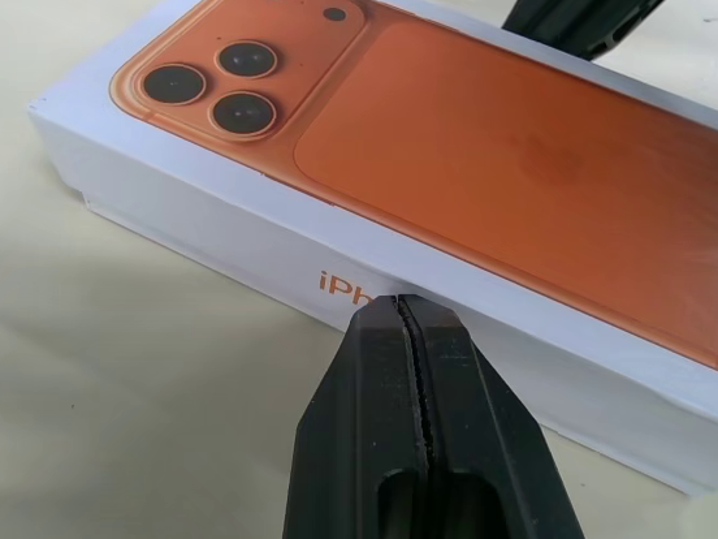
In the actual world, the surface at (710, 128) is how far from the surface at (470, 262)? Use cm. Answer: Approx. 8.2 cm
What's the camera's distance to the surface at (306, 328)? Use cm. Answer: Approx. 12.3 cm
Quick one: depth of the surface at (710, 128)? Use cm. Answer: Approx. 12.8 cm
